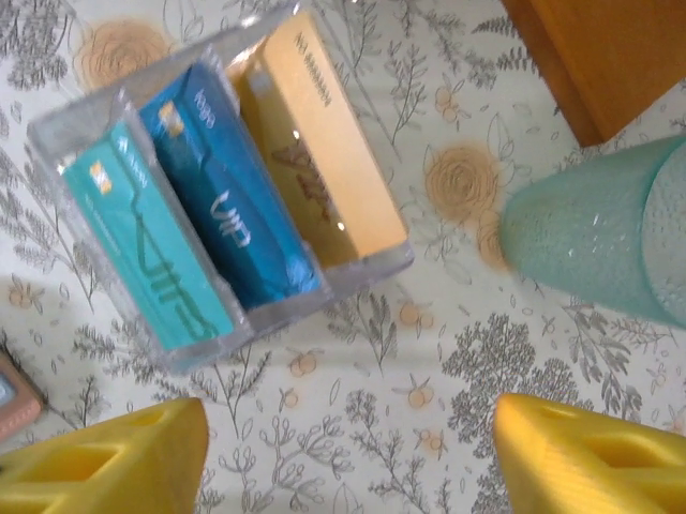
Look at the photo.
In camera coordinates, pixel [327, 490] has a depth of 223 mm.
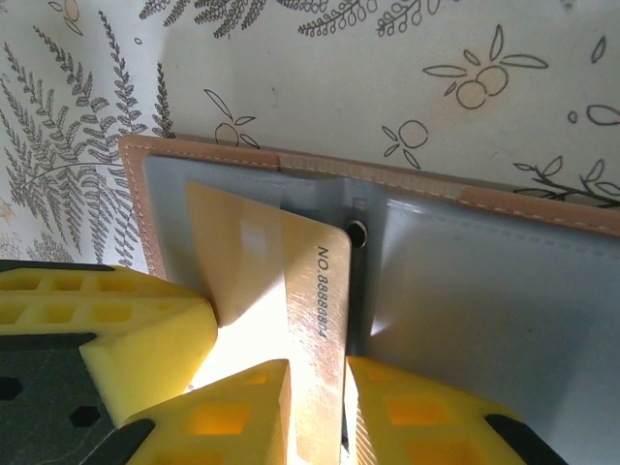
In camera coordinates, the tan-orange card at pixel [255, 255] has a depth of 99 mm.
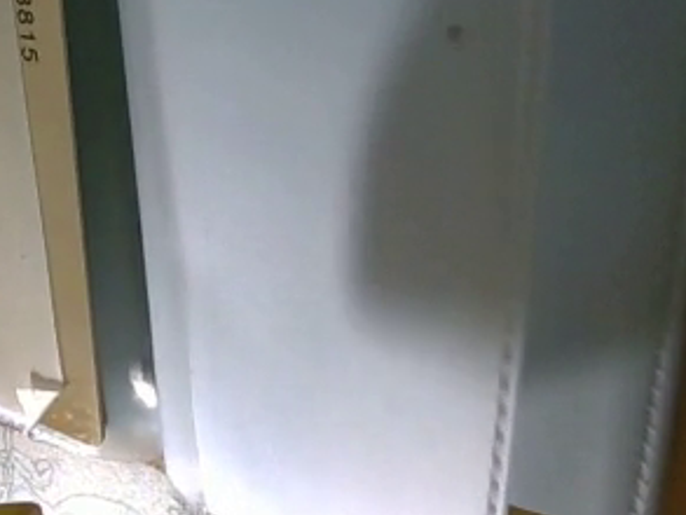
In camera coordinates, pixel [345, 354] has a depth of 87 mm.
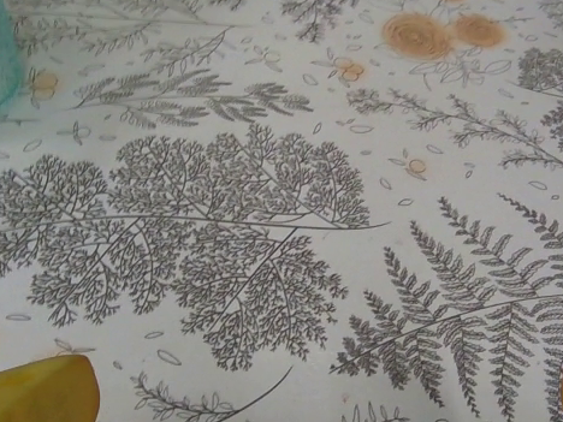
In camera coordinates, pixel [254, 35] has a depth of 251 mm.
